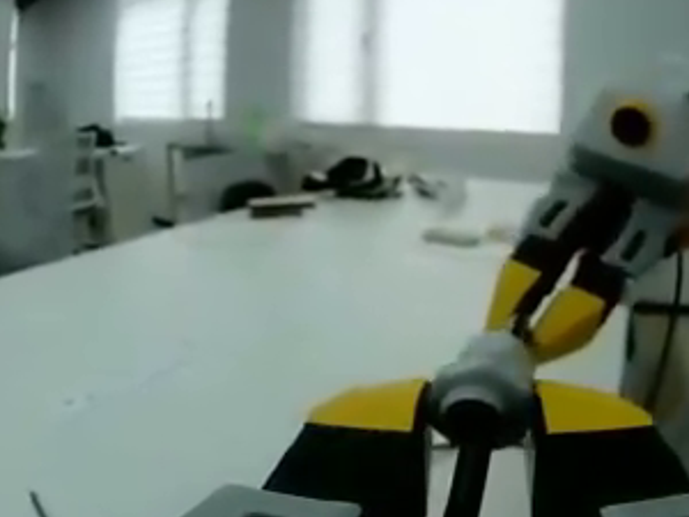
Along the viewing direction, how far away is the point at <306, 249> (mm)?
Looks like 1199 mm.

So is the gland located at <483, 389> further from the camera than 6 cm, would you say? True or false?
true

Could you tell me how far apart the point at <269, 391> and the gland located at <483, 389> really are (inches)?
They're about 22.4 in apart.

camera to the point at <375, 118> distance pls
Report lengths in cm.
273.6 cm or so.

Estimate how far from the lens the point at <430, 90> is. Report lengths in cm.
Its depth is about 251.9 cm.

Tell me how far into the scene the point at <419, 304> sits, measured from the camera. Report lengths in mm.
About 878 mm from the camera.

